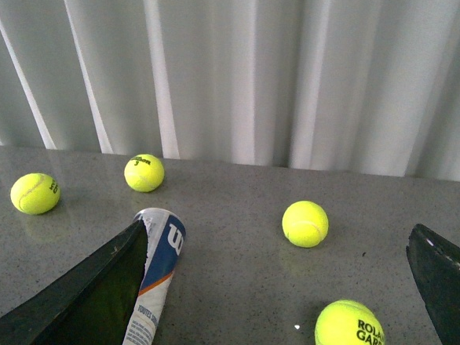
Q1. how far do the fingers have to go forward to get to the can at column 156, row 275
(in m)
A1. 0.162 metres

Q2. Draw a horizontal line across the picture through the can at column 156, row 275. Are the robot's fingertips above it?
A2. yes

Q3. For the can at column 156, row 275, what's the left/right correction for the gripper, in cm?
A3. 11.0 centimetres left

